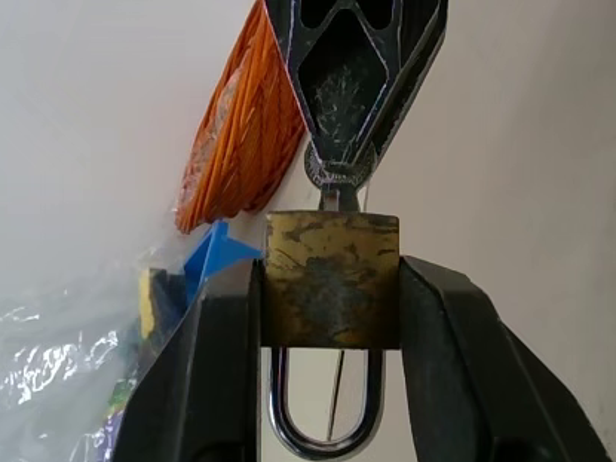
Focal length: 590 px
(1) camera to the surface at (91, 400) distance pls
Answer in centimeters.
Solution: Approximately 47.4 cm.
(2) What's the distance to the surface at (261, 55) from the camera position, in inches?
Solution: Somewhere near 19.1 in.
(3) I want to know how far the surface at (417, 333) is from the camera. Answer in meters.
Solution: It's about 0.086 m away.
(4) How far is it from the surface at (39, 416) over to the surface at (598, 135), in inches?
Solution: 18.4 in or so.
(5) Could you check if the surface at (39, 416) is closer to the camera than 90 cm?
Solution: yep
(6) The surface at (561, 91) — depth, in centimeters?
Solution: Approximately 21.3 cm.
